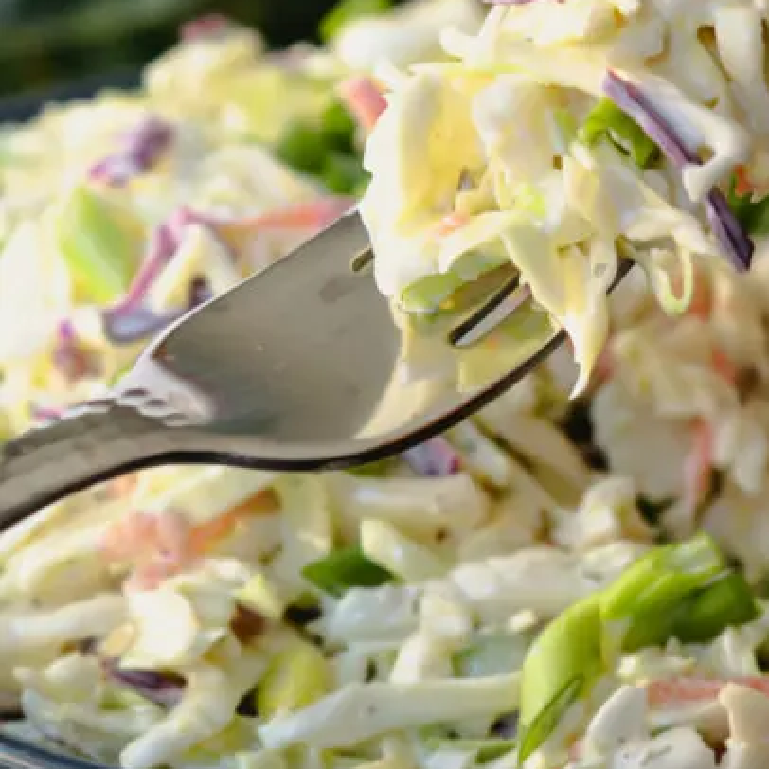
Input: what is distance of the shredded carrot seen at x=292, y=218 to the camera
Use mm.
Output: 536 mm
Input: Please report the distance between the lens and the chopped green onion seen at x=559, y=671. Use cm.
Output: 47.0 cm
